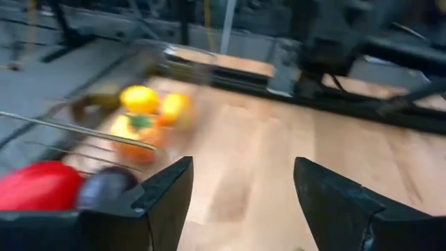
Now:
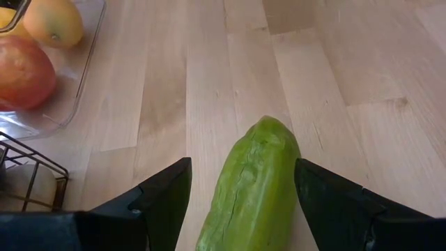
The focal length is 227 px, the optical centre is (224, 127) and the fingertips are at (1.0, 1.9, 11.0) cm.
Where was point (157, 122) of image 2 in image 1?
[221, 214]
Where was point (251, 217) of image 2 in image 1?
out of view
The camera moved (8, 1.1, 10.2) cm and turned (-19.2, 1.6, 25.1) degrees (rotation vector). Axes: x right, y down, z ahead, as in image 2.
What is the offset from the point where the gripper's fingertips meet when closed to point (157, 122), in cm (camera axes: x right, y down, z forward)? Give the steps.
Same point in image 1: (221, 214)
Lens distortion: small
With the camera's turn undone = (221, 214) rotated by (19.2, -1.6, -25.1) degrees = (234, 131)
Parallax in x = 234 - 157 = 77 px
Pixels from centre = 234 - 224 = 10 px
Depth = (focal length × move right - pixels from centre × move ahead) / parallax = (227 × 8 - 10 × 10.2) / 77 = (1816 - 102) / 77 = 1714 / 77 = 22.3 cm
Right of the camera = (x - centre x) × depth / focal length = (157 - 224) × 22.3 / 227 = -6.6 cm
Down from the camera = (y - centre y) × depth / focal length = (122 - 127) × 22.3 / 227 = -0.5 cm
From the fingertips = (right, down, depth) - fingertips = (-6.6, -0.5, 22.3) - (1.0, 1.9, 11.0) = (-7.6, -2.4, 11.3) cm
Between the fingers? no
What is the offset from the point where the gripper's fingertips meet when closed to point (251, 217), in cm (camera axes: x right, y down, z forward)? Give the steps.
Same point in image 1: out of view, so can't triangulate
Estimated depth ≈ 11.9 cm
Right of the camera = (x - centre x) × depth / focal length = (251 - 224) × 11.9 / 227 = 1.4 cm
Down from the camera = (y - centre y) × depth / focal length = (217 - 127) × 11.9 / 227 = 4.7 cm
From the fingertips = (right, down, depth) - fingertips = (1.4, 4.7, 11.9) - (1.0, 1.9, 11.0) = (0.4, 2.8, 0.9) cm
Between the fingers? no
